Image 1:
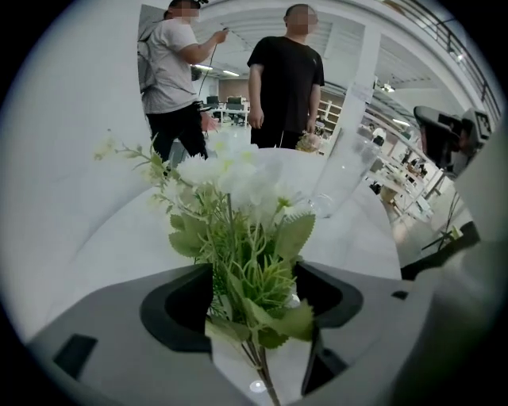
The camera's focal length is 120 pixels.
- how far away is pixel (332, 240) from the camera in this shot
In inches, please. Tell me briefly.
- Relative to the camera, pixel (332, 240) sits at a depth of 7.4 inches.
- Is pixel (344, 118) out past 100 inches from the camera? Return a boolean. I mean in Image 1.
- false
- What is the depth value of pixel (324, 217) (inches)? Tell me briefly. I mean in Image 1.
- The distance from the camera to pixel (324, 217) is 8.7 inches.
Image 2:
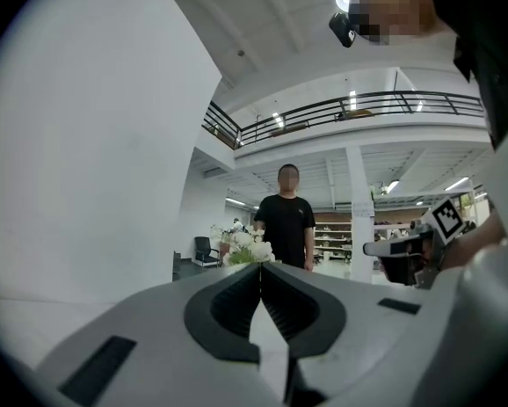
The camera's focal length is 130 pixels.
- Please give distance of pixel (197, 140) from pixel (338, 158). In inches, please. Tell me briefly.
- Between pixel (197, 140) and pixel (338, 158), the distance is 111.0 inches.
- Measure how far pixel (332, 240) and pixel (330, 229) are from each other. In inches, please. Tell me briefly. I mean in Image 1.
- Taking depth into account, pixel (332, 240) and pixel (330, 229) are 0.9 inches apart.
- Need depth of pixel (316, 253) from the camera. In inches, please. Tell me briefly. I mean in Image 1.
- The z-distance from the camera to pixel (316, 253) is 6.8 inches.
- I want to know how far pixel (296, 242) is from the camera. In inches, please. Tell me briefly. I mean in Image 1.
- Looking through the camera, pixel (296, 242) is about 4.5 inches away.
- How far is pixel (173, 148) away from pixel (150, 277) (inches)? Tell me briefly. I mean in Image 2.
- Measured point to point, pixel (173, 148) and pixel (150, 277) are 20.2 inches apart.
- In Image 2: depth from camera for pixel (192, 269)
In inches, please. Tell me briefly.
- Pixel (192, 269) has a depth from the camera of 104.7 inches.
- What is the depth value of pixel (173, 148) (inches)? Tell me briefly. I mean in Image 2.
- From where the picture was taken, pixel (173, 148) is about 18.7 inches away.
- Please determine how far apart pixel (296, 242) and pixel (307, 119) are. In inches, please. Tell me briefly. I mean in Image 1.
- Measured point to point, pixel (296, 242) and pixel (307, 119) are 36.7 inches apart.
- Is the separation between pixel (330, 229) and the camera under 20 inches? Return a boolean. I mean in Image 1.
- true
